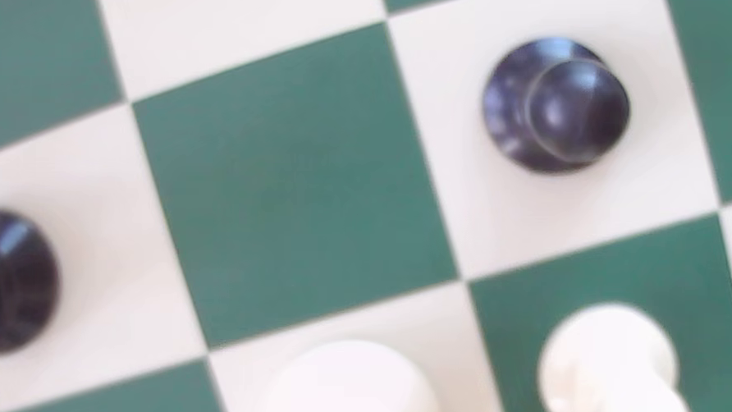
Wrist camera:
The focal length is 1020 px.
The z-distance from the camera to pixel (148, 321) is 0.142 m.
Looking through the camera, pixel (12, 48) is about 0.139 m away.
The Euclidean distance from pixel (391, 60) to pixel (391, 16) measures 0.006 m.
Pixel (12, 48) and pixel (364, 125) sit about 0.053 m from each other.
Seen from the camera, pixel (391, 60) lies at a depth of 0.137 m.
